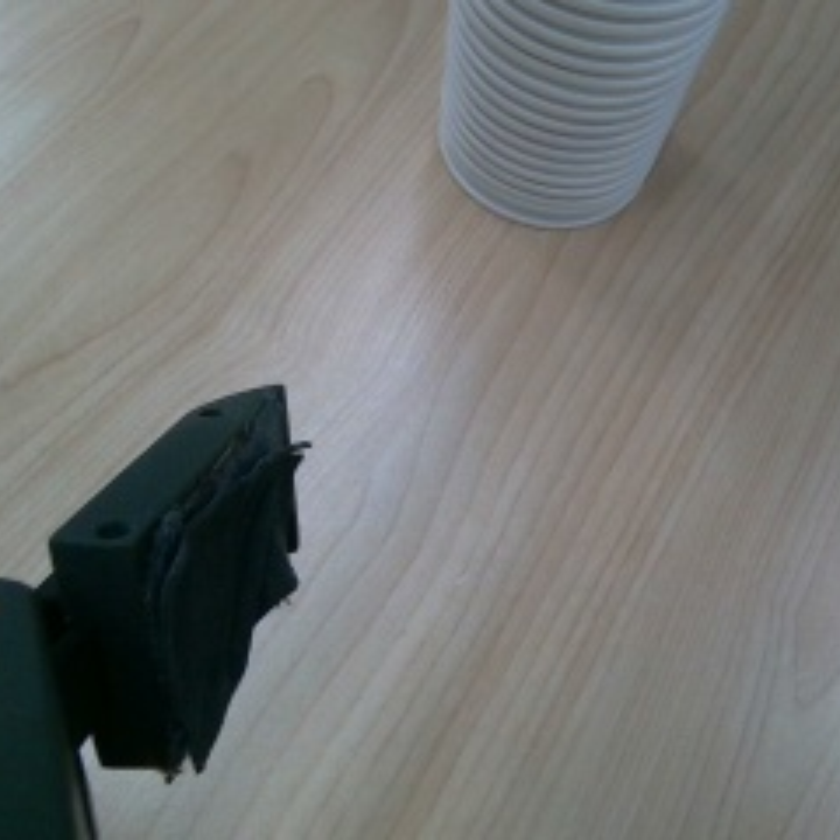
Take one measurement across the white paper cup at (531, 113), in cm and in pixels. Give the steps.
Actual size ~ 6.9 cm
Endpoints: (442, 113), (677, 113)
Apparent size = 677 - 442 = 235 px
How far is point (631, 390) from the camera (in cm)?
22.7
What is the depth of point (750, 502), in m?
0.219
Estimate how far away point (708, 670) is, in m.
0.200
